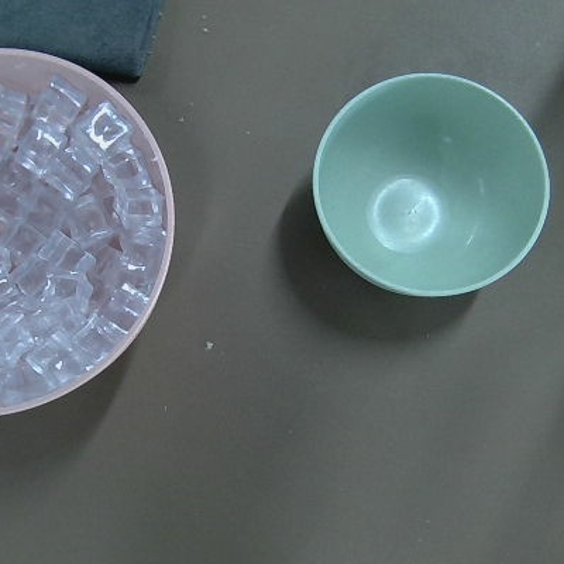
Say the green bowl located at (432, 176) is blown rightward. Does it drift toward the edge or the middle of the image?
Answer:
the edge
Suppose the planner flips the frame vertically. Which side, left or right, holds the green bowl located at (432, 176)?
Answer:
right
